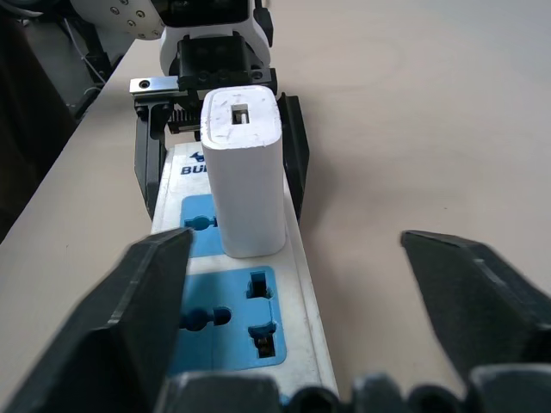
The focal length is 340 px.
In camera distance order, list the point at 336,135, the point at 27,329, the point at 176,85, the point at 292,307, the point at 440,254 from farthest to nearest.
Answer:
1. the point at 336,135
2. the point at 176,85
3. the point at 27,329
4. the point at 292,307
5. the point at 440,254

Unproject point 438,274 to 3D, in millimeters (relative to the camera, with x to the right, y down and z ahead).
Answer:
(43, 18, 86)

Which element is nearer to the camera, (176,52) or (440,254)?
(440,254)

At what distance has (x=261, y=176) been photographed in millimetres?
105

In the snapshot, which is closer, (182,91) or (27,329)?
(27,329)

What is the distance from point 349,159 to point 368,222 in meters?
0.054

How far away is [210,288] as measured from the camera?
104 millimetres

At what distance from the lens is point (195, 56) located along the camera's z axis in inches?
7.11

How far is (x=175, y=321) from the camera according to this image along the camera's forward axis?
0.279 ft

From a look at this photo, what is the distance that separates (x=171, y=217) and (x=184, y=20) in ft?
0.336

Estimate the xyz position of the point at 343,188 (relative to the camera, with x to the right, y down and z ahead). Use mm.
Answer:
(41, -10, 193)

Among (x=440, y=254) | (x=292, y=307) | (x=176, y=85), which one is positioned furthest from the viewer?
(x=176, y=85)

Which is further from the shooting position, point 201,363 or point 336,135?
point 336,135

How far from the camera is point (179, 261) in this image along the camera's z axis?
0.304ft

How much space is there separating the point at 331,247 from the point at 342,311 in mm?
34

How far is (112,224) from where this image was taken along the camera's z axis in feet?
0.600

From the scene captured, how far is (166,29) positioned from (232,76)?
0.046 meters

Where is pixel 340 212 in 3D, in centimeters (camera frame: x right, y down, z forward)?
(3.7, 0.3, 17.9)

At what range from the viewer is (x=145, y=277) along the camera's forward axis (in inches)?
2.66

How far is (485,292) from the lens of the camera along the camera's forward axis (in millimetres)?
68

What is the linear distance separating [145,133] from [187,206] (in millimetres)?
64

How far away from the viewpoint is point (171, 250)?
8.7 cm

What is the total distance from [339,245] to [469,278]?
0.299ft
